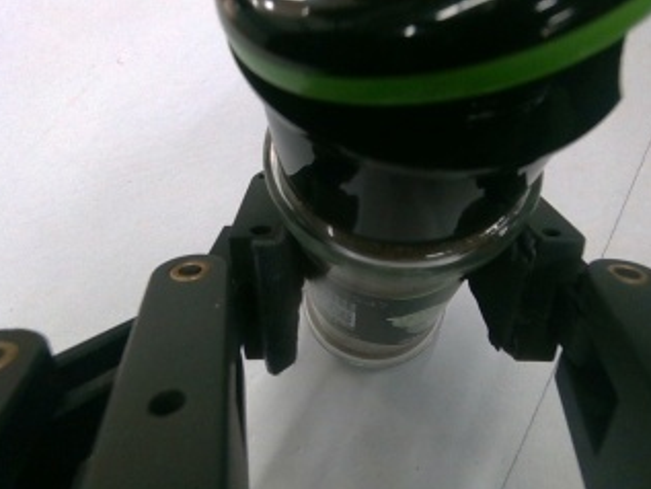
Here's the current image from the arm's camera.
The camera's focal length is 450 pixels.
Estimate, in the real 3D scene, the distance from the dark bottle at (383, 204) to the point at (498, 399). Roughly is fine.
about 10 cm
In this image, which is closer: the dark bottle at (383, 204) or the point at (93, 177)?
the dark bottle at (383, 204)
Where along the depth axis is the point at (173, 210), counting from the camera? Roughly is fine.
about 15 cm
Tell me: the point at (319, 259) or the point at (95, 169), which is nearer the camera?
the point at (319, 259)
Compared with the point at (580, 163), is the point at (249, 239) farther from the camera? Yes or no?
no
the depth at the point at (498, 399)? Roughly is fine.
about 12 cm
